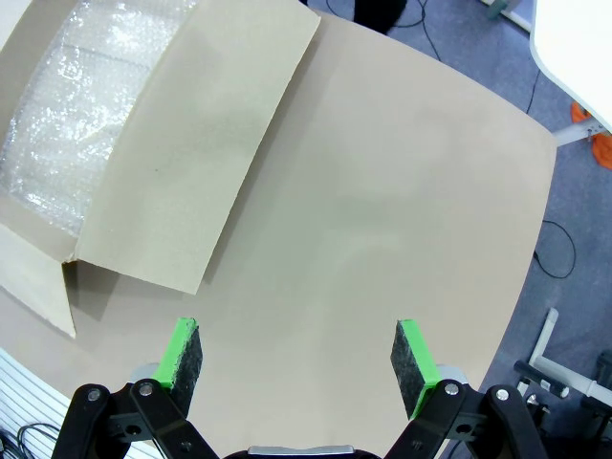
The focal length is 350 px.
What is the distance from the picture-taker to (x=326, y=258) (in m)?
0.373

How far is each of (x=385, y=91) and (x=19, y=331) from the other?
1.932ft

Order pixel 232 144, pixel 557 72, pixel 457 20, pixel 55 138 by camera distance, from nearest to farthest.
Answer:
pixel 232 144
pixel 55 138
pixel 557 72
pixel 457 20

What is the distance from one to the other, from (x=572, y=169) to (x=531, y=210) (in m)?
1.469

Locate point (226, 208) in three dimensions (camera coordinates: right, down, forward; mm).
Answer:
(-78, -27, 331)

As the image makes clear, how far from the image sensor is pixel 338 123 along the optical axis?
0.374m

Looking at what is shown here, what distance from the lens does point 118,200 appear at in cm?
27.4

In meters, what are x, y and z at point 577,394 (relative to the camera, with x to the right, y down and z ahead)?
(1.453, 0.849, 1.307)

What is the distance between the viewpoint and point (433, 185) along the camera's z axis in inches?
14.90

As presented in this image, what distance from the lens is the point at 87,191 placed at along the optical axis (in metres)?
0.356

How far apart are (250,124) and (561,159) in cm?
170.3

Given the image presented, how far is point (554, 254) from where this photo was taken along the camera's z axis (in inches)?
53.22

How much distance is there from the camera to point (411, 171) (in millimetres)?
377

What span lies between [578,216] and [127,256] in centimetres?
187.1

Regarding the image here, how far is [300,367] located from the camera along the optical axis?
1.219 feet

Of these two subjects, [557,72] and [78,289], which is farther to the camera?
[557,72]

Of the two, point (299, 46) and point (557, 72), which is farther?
point (557, 72)

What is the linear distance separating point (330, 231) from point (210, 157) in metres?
0.148

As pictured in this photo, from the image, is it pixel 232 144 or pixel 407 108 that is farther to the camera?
pixel 407 108

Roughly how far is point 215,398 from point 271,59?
1.245 feet

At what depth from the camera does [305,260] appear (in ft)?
1.219

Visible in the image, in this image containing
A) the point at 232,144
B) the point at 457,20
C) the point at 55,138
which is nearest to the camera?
the point at 232,144

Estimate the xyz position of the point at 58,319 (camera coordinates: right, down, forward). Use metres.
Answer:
(-0.251, 0.085, 0.281)
